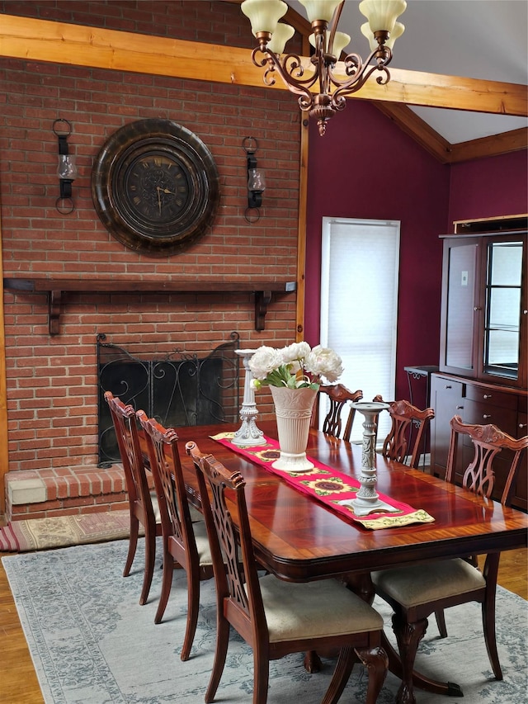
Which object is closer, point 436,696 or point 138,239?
point 436,696

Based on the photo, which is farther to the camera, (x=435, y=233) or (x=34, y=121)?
(x=435, y=233)

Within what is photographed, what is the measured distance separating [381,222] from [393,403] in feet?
9.05

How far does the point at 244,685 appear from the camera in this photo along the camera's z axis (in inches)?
112

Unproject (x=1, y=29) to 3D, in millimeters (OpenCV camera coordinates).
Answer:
(-1183, -1453, 3369)

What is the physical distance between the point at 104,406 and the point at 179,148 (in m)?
1.83

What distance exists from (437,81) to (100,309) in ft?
8.44

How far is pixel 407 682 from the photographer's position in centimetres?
268

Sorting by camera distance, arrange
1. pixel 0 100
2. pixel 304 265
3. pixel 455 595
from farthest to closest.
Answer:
pixel 304 265, pixel 0 100, pixel 455 595

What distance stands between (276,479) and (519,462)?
97 cm

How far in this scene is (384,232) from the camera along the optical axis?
613 cm

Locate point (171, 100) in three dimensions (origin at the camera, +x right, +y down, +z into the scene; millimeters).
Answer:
(-633, -1716, 5102)

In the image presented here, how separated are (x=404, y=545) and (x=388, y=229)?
4.16 metres

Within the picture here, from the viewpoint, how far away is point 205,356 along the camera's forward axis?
17.7ft

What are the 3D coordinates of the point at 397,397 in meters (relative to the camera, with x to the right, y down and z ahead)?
(1.14, 0.39, 6.40)

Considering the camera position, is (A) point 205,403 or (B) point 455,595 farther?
(A) point 205,403

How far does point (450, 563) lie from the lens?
9.29 feet

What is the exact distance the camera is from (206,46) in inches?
149

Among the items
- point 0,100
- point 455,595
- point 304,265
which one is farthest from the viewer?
point 304,265

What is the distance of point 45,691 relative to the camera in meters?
2.80

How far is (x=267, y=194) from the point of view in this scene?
216 inches

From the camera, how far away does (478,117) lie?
5699mm

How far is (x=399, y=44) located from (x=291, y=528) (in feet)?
13.4
